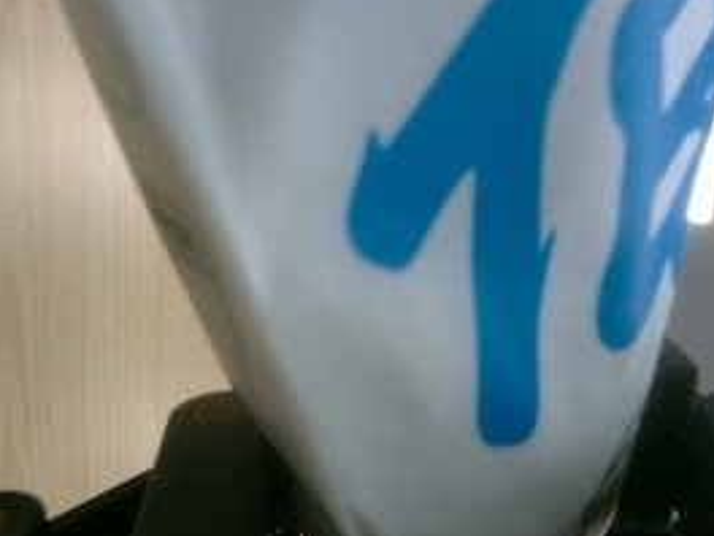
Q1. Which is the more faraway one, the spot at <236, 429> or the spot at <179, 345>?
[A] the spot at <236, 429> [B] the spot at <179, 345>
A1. [B]

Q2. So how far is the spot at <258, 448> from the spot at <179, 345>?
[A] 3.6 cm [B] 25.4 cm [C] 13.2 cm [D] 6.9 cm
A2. [B]

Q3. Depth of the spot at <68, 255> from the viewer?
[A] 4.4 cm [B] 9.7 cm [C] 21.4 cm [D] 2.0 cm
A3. [C]

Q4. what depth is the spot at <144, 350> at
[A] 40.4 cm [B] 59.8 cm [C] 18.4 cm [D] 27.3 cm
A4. [D]

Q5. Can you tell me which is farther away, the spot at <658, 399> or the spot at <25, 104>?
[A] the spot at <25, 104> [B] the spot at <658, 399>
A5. [A]

